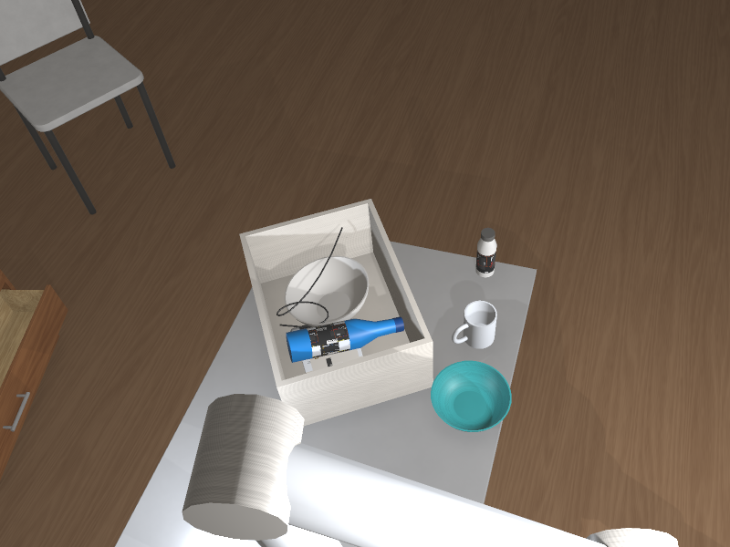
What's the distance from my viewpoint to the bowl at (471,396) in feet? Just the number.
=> 4.6
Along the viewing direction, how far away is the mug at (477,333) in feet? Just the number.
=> 4.7
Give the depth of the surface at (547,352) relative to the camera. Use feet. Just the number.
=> 7.4
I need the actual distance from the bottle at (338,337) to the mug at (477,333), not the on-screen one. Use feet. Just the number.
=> 1.0
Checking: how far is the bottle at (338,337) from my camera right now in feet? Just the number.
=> 4.4
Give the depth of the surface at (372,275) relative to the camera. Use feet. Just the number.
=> 5.3
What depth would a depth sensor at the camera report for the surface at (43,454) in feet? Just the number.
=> 7.1
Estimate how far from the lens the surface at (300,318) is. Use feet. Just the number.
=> 4.8
